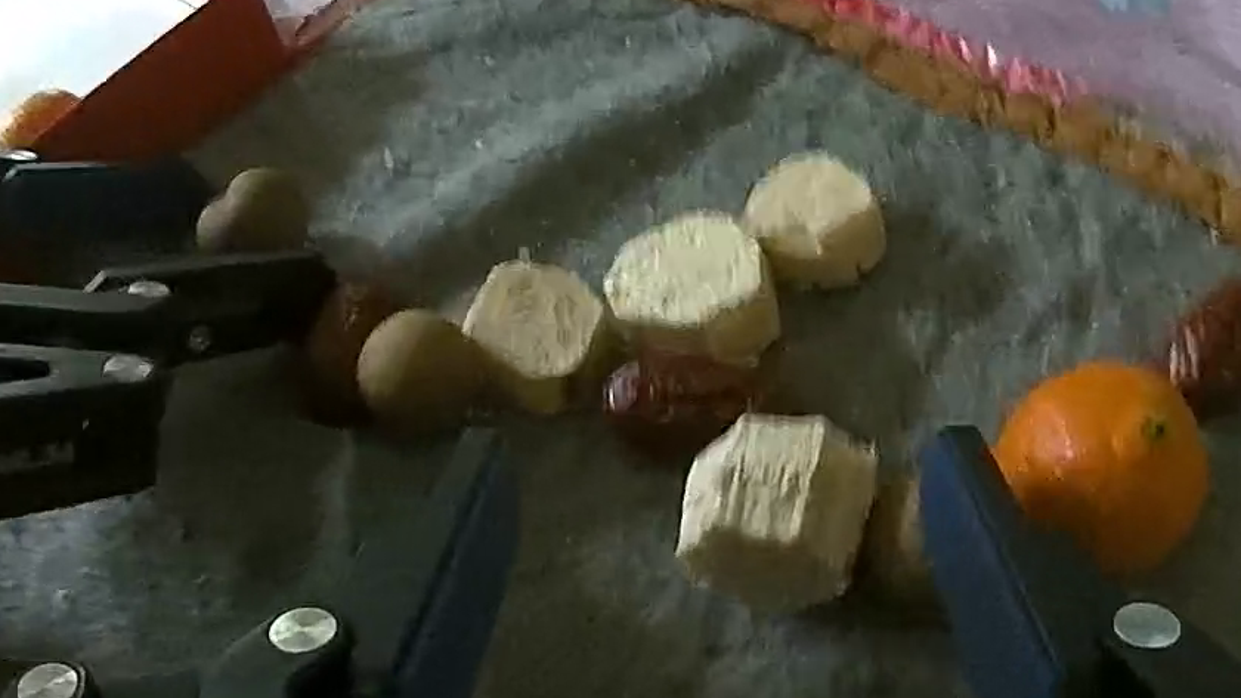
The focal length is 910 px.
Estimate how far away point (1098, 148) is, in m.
0.18
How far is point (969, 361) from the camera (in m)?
0.16
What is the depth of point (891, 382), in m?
0.16
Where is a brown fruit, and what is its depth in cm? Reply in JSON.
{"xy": [1218, 342], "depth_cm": 14.0}
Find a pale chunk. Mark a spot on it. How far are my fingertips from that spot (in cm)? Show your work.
Where the fingertips would meet: at (715, 473), depth: about 12.9 cm
Pale chunk: at (774, 502), depth: about 12.1 cm
Ahead = object depth - fingertip depth = 12.1 - 12.9 = -0.8 cm
Right of the fingertips: about 0.8 cm
Down from the fingertips: about 0.2 cm
Straight-line distance = sqrt(ahead^2 + right^2 + down^2) = sqrt((-0.8)^2 + 0.8^2 + 0.2^2) = 1.1 cm
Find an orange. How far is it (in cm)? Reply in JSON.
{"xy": [1104, 454], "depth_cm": 11.5}
